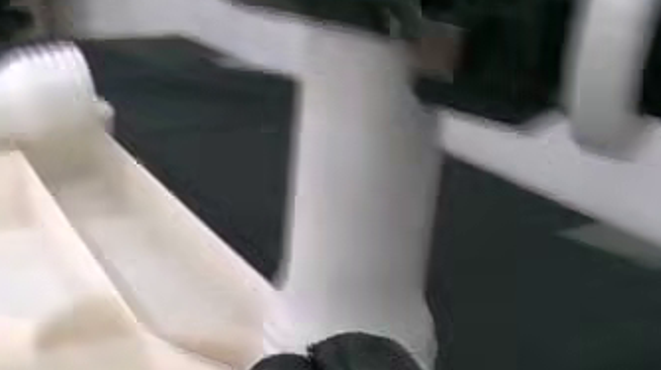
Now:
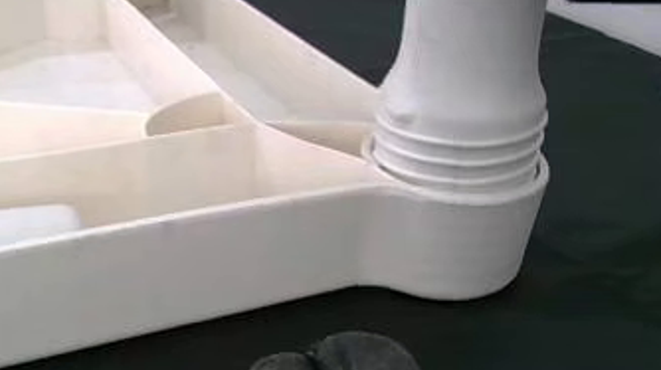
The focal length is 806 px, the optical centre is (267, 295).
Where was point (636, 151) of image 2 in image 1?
[522, 302]
